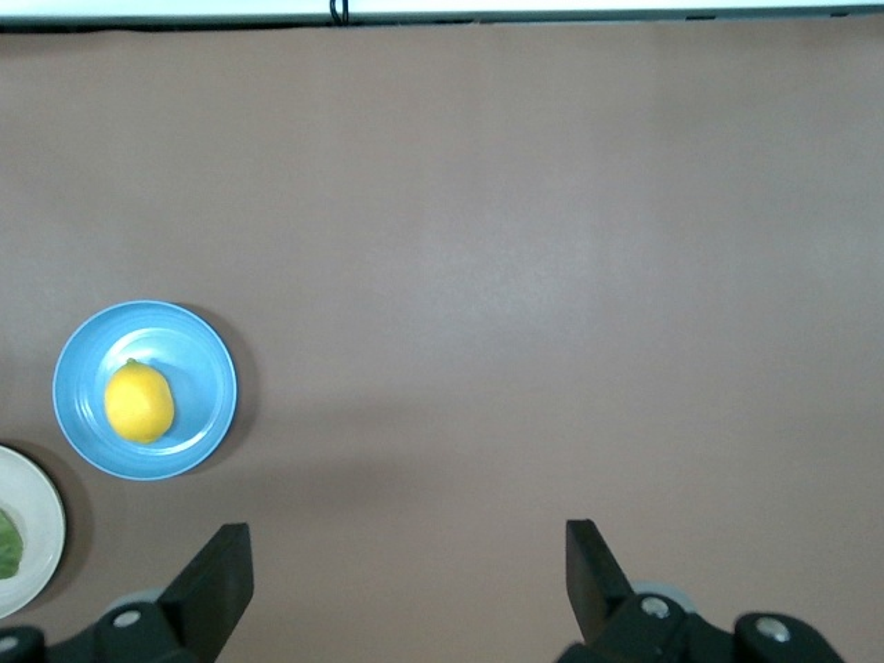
> If the blue plate at [160, 334] and the lemon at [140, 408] were moved into a crowded drawer, which would need the larger clear patch, the lemon or the blue plate at [160, 334]?
(A) the blue plate (B) the lemon
(A) the blue plate
> To get rid of the lemon with a single half-width crop, which side should I cut away, left or right?
(A) right (B) left
(B) left
> Would someone who claims the lemon lies left of the image centre be mistaken?
(A) no (B) yes
(A) no
